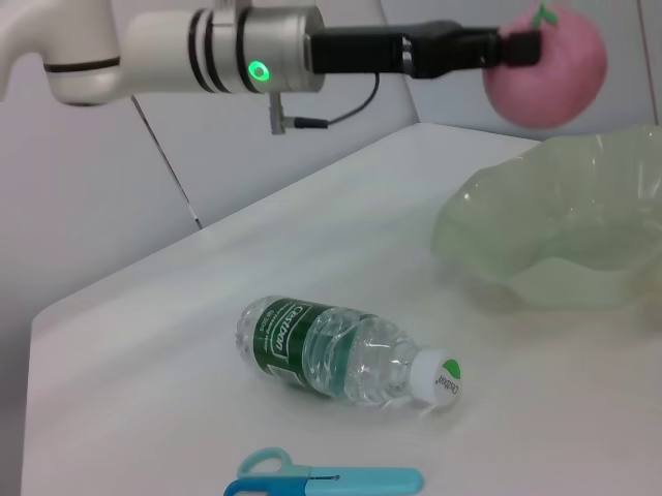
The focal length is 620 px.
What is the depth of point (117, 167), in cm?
82.1
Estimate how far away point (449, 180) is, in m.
0.708
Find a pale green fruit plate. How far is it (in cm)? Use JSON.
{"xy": [557, 224], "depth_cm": 52.3}
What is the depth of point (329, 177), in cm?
86.2
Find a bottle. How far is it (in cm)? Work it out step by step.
Position in the image: (345, 353)
Opposite edges: (338, 397), (360, 312)
Span in pixels = sqrt((360 - 338)^2 + (397 - 312)^2) = 88 px
True span: about 5.8 cm
Distance = focal length * true span / span in pixels = 620 * 5.8 / 88 = 40.9 cm
